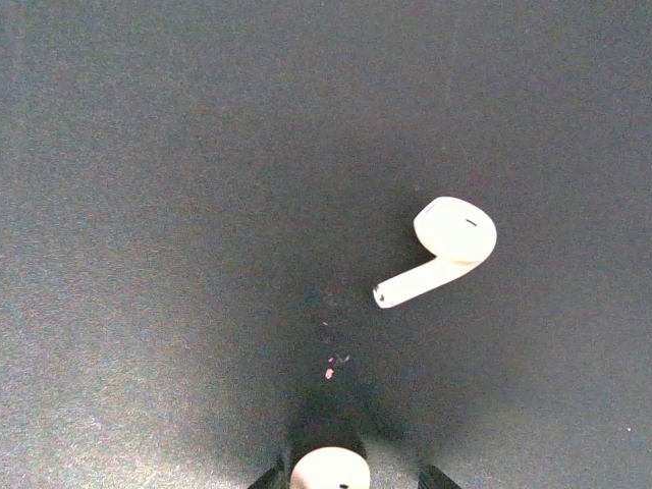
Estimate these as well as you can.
- pixel (480,24) distance from lens: 10.6 cm
- Euclidean distance pixel (410,157) to pixel (20,456): 11.7 cm
- pixel (456,377) observed depth: 11.1 cm
- pixel (585,192) depth estimate: 11.0 cm
- lens-to-pixel (267,236) distance: 10.6 cm
- pixel (410,157) distance from viewpoint: 10.7 cm
- pixel (279,283) / pixel (456,377) distance: 5.1 cm
- pixel (480,24) ↔ pixel (267,236) distance: 7.3 cm
